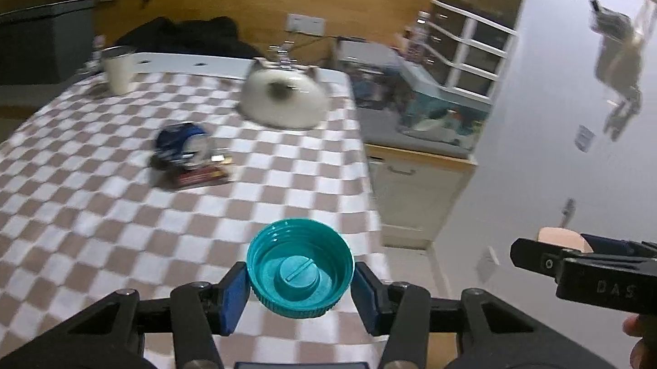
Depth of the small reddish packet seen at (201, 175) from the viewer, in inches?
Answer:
18.6 in.
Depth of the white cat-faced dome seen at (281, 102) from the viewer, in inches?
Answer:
24.2 in.
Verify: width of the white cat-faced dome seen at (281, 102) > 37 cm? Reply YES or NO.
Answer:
NO.
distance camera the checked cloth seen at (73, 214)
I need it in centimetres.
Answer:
38.7 cm.
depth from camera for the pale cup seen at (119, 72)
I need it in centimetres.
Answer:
65.4 cm.
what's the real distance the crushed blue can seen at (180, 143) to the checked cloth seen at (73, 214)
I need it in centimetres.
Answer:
18.2 cm.
